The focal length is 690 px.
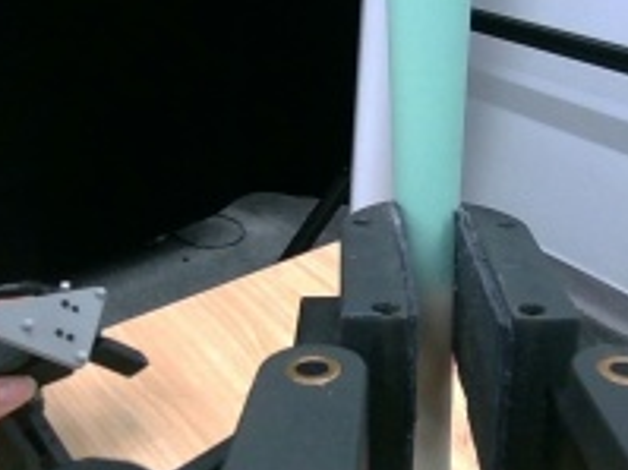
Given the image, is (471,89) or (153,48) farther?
(471,89)

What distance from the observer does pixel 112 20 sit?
5.047 ft

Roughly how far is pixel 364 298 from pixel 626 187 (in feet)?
5.434

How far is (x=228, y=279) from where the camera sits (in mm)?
1872

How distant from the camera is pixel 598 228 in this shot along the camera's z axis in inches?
65.15

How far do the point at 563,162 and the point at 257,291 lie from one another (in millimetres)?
1232

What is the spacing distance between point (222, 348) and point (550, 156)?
132.6 cm

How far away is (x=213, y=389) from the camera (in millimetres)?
564

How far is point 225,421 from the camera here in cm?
53.4

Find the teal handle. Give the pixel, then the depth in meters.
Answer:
(427, 45), 0.085 meters

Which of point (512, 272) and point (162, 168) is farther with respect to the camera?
point (162, 168)

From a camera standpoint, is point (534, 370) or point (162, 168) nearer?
point (534, 370)

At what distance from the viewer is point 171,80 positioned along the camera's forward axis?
1.697m

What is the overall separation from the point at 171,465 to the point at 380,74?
38.8cm

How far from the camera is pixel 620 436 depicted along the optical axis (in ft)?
0.192

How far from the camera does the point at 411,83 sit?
0.088m

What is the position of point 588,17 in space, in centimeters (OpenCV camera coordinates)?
(63.3, -50.1, 151.7)

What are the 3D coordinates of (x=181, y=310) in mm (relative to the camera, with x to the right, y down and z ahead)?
(-123, 71, 655)
